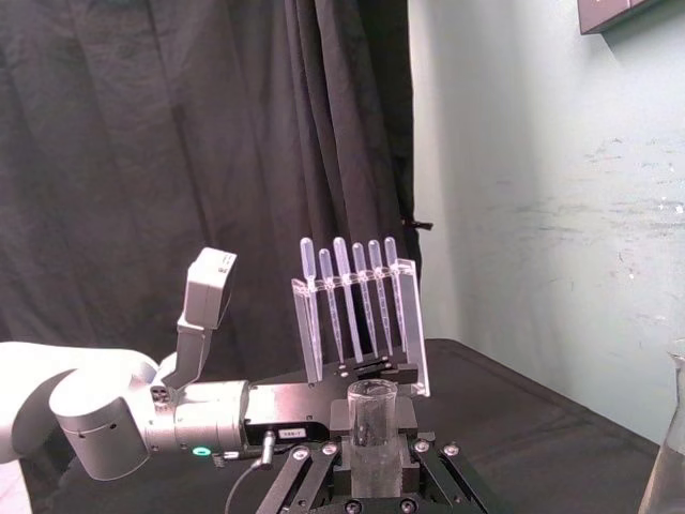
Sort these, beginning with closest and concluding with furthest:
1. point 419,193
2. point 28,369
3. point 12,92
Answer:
1. point 28,369
2. point 12,92
3. point 419,193

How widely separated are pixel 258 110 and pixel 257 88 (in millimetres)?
59

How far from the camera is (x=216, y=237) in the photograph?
3.783 ft

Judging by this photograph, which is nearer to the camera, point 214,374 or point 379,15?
point 379,15

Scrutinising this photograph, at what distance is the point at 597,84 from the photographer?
70.0cm

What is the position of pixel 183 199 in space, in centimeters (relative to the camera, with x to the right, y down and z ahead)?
(-43.6, -17.1, 112.2)

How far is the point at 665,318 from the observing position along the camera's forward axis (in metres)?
0.667

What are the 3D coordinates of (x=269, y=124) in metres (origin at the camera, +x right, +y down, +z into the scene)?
(-0.209, -0.374, 1.132)

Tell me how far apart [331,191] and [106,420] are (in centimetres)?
75.3

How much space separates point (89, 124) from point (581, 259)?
1.174 metres

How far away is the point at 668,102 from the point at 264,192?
2.924 ft

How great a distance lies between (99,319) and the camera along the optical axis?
1.116m

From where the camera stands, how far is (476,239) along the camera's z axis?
1.129 meters

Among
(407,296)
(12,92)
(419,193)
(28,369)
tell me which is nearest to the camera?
(28,369)

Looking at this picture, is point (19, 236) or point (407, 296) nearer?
point (407, 296)

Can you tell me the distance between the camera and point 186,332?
0.944 feet

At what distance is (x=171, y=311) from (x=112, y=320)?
5.99 inches

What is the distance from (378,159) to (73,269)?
0.832 m

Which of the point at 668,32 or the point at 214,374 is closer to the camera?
the point at 668,32

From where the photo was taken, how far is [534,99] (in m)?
0.840

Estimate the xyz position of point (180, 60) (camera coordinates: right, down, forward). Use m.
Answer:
(-0.426, -0.521, 1.071)

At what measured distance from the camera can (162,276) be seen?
113.7 centimetres

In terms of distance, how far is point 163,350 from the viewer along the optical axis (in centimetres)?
116.4
